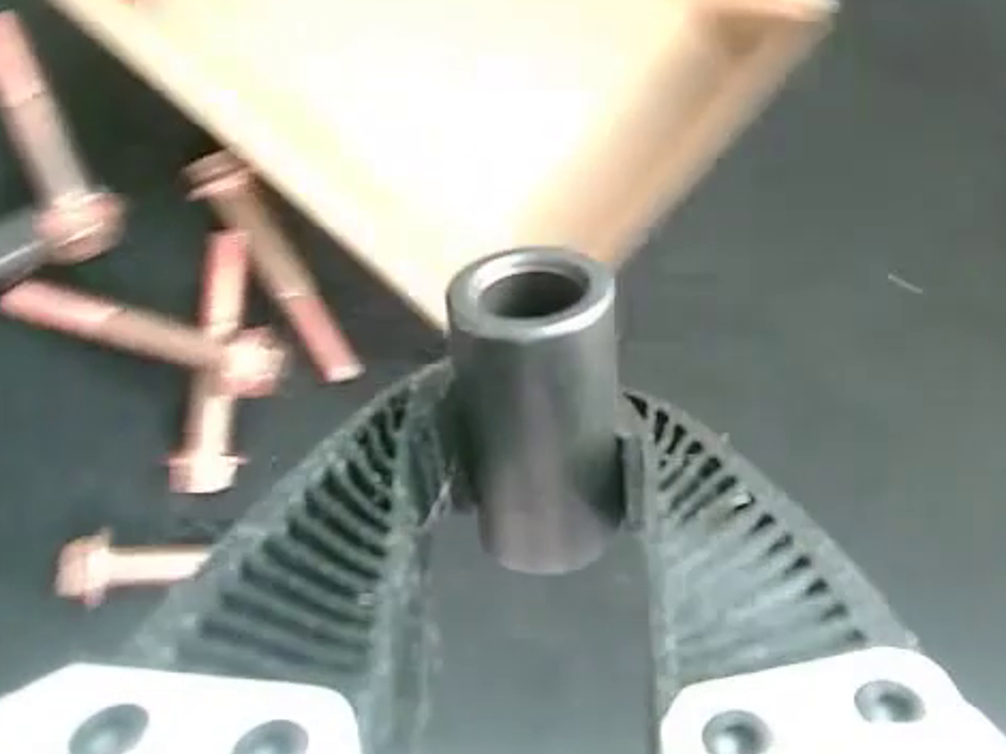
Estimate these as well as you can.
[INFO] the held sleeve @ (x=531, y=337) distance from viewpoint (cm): 10.8
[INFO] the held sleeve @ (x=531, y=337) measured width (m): 0.019
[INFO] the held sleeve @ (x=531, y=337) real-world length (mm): 42
